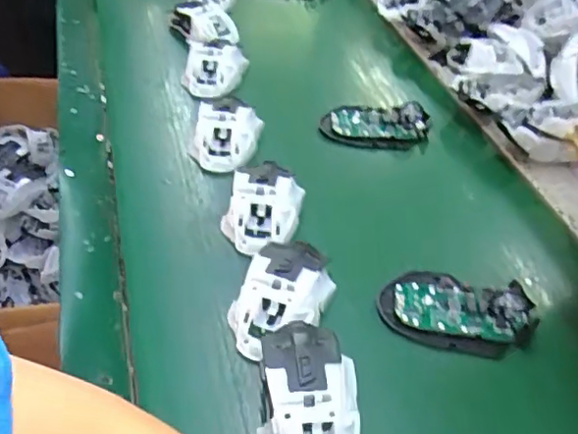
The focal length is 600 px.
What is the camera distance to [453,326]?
18.44 inches

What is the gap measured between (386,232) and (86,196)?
421mm

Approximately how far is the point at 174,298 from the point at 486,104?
0.39 m

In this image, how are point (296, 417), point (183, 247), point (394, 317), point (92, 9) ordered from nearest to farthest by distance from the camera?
point (296, 417), point (394, 317), point (183, 247), point (92, 9)

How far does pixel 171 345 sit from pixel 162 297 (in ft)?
0.18

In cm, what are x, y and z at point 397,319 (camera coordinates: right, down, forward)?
(8.5, 8.2, 47.4)

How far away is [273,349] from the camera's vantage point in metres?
0.42

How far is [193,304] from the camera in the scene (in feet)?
1.60

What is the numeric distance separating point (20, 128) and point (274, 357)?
83.1 cm

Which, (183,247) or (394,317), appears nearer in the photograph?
(394,317)

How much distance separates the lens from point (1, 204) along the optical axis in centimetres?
95.2

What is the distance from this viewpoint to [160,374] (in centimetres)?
44.5

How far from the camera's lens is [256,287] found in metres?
0.46

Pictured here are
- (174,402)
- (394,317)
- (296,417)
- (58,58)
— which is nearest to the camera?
(296,417)

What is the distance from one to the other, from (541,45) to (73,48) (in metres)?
0.57

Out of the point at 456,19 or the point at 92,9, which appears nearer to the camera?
the point at 456,19

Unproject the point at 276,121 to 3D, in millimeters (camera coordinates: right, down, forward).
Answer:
(-18, -124, 795)

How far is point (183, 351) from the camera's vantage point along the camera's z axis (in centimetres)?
45.7

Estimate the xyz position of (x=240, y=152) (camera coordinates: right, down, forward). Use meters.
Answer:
(-0.050, -0.064, 0.614)

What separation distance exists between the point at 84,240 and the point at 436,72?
443 millimetres

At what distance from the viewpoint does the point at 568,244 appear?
0.60 metres

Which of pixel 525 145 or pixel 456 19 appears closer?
pixel 525 145

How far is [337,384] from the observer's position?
393mm
